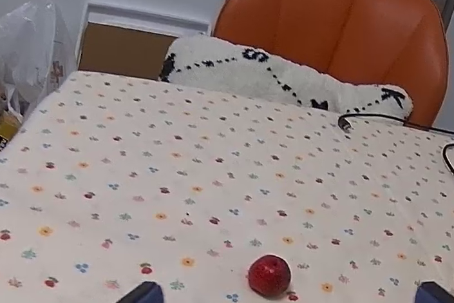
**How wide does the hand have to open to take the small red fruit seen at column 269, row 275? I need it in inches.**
1.0 in

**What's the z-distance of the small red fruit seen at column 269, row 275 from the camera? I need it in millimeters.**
280 mm

